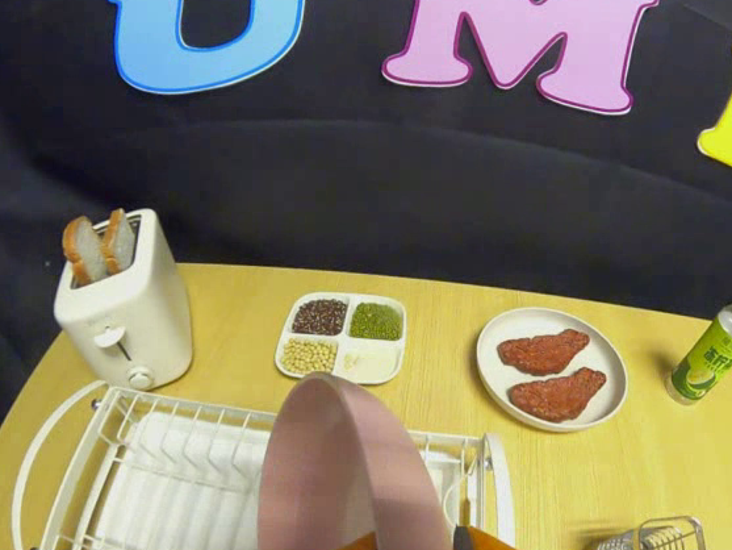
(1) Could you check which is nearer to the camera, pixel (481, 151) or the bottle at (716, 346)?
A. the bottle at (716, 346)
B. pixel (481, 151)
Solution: A
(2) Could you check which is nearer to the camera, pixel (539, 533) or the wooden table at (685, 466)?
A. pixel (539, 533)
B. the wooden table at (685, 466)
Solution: A
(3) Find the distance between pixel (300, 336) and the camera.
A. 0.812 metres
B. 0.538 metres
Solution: B
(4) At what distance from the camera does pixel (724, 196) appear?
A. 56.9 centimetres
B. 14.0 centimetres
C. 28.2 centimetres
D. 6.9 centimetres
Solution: A
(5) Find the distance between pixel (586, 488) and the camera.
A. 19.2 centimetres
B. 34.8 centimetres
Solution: B
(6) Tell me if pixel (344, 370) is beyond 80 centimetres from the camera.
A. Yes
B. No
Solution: B
